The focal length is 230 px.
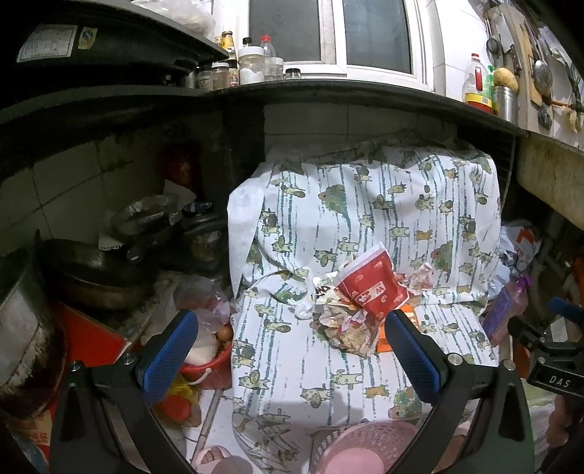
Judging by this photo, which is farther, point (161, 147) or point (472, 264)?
point (161, 147)

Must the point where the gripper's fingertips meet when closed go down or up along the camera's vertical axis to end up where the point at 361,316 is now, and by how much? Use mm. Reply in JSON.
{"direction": "down", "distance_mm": 85}

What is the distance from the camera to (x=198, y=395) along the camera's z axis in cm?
49.3

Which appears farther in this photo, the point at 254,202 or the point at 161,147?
the point at 161,147

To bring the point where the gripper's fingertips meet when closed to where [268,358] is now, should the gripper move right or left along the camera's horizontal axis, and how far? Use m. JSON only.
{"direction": "left", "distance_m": 0.042}

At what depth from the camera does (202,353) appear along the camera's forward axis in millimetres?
444

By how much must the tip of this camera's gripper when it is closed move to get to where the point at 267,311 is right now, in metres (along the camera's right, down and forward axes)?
(-0.052, 0.107, 0.333)

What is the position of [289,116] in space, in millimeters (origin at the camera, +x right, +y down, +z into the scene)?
(-6, -443, 679)

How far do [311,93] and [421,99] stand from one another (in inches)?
9.85

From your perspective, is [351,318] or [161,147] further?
[161,147]

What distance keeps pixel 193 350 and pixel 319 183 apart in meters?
0.496

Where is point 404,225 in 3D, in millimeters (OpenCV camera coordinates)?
(247, -44, 446)

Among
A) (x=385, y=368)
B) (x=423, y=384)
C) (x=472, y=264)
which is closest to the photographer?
(x=423, y=384)

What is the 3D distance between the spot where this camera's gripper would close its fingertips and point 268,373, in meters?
0.281

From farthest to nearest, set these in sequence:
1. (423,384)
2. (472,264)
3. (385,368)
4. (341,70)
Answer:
(341,70)
(472,264)
(385,368)
(423,384)

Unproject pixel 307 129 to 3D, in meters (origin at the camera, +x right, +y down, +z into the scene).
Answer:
(0.055, -0.397, 0.694)

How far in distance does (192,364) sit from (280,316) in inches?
9.53

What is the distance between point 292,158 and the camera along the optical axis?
0.681 metres

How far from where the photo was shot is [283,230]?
49.4 cm

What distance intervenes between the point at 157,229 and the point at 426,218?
2.068ft

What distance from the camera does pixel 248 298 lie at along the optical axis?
1.553 feet

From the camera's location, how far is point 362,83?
0.316 metres

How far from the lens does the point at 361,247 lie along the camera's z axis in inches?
19.81

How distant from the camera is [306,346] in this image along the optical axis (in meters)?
0.391

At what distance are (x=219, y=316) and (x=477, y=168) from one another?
0.712 m

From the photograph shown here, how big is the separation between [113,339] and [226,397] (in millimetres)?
462

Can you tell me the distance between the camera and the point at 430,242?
16.67 inches
